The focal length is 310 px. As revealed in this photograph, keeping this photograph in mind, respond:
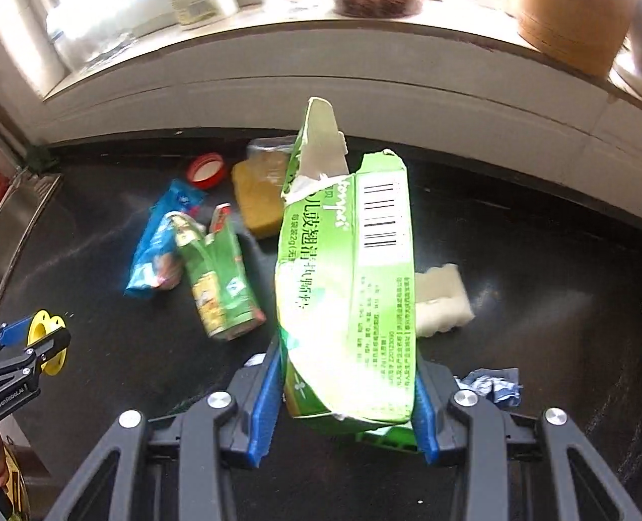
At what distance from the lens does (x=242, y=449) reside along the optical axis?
61 mm

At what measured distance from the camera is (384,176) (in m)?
0.11

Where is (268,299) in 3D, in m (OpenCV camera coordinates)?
(-0.045, 0.033, 0.260)

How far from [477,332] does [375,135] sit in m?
0.20

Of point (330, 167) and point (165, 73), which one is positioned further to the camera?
point (165, 73)

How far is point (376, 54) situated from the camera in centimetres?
20.0

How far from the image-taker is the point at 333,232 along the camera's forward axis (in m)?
0.11

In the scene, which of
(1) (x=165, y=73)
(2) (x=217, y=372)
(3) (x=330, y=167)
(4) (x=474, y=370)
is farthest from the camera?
(1) (x=165, y=73)

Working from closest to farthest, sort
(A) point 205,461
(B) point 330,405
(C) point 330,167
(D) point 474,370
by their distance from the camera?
(A) point 205,461
(B) point 330,405
(C) point 330,167
(D) point 474,370

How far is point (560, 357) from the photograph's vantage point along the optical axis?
18.6 cm

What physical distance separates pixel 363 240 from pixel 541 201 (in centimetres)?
24.1

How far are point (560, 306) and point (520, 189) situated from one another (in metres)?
0.11

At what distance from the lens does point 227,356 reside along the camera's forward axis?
0.24 meters

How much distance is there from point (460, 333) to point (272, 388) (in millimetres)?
177

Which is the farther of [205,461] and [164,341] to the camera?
[164,341]

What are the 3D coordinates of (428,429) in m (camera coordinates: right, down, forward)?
(0.027, 0.043, 0.066)

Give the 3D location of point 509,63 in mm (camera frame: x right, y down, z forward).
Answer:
(132, -145, 158)

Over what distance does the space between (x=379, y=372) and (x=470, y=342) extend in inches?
6.40

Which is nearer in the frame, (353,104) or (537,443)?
(537,443)

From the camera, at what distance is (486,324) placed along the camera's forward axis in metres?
0.21

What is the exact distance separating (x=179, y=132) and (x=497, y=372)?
443mm

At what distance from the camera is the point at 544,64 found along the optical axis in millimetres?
143

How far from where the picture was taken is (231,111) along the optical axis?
1.023 ft
